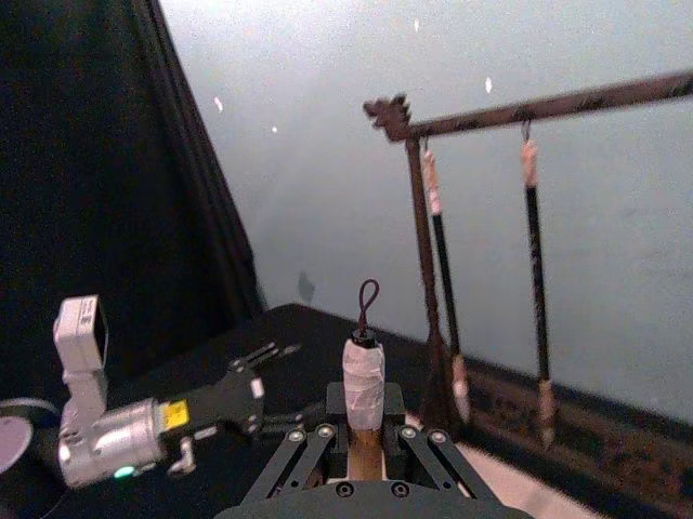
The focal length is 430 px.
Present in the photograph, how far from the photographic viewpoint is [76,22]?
2.680ft

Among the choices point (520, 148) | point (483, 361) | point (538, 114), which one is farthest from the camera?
point (483, 361)

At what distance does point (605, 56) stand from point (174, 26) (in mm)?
843

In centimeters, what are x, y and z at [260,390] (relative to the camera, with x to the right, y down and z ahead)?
(-8.1, 12.7, 41.0)

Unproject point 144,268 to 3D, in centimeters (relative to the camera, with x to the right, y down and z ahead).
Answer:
(-43.2, 1.9, 92.1)

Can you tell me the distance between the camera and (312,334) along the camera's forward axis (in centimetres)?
79.8

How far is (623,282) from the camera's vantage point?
0.43 meters

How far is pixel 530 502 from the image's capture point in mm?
379

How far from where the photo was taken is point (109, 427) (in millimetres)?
366

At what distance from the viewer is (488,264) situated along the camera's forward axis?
539 millimetres

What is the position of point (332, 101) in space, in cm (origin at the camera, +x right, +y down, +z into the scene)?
(-1.6, -23.7, 63.4)

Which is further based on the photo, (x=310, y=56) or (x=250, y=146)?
(x=250, y=146)

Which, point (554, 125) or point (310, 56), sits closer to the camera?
point (554, 125)

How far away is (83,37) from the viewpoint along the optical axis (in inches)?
32.53

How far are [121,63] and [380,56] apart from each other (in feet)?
2.04

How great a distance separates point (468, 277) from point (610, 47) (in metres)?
0.30

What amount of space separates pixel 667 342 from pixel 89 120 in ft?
3.26

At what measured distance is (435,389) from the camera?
42.7 cm

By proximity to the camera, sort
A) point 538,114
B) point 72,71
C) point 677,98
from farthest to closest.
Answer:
point 72,71, point 538,114, point 677,98

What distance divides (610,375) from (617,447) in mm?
187

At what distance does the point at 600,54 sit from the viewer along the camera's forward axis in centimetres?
36.8

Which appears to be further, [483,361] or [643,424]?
[483,361]

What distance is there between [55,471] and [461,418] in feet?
1.19
